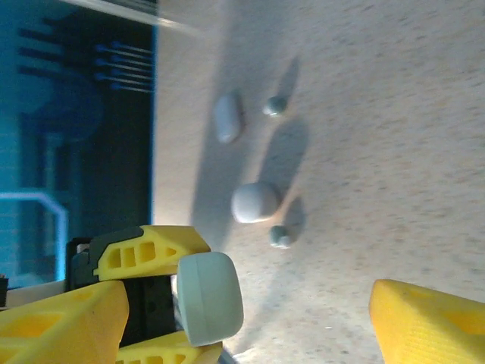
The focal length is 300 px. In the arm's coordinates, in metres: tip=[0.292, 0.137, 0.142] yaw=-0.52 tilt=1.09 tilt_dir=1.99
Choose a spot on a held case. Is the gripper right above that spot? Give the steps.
Held case: pixel (208, 297)
Going straight down, the gripper lands at: (451, 257)
Error right in the picture ≈ -0.031 m
Error up in the picture ≈ -0.008 m
Picture right, in the arm's axes = (cos(yaw), sin(yaw)) = (cos(-0.52), sin(-0.52)) = (0.868, -0.497)
Picture up, in the arm's axes = (-sin(yaw), cos(yaw)) = (0.497, 0.868)
Move = error right * picture right + error up * picture up = -0.031 * (0.868, -0.497) + (-0.008) * (0.497, 0.868) = (-0.031, 0.008) m
Goal = tip + move = (0.292, 0.137) + (-0.031, 0.008) = (0.261, 0.145) m
Length of the move = sqrt((-0.031)^2 + 0.008^2) = 0.032 m
Lined up (within 0.02 m)? 0.032 >= 0.02, so no
